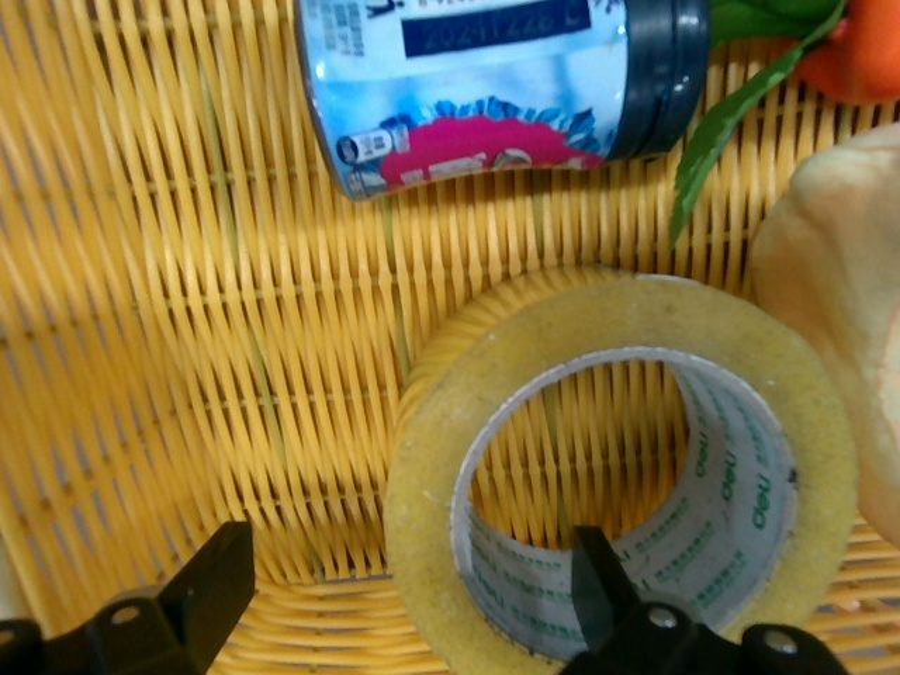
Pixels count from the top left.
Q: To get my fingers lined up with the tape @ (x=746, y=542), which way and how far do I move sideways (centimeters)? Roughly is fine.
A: right: 9 centimeters
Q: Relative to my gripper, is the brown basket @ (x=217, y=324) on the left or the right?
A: left
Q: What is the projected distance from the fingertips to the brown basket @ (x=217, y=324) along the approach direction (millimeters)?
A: 10 millimeters
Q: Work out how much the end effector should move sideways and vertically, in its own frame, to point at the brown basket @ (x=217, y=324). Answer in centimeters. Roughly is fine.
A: left: 6 centimeters and up: 6 centimeters
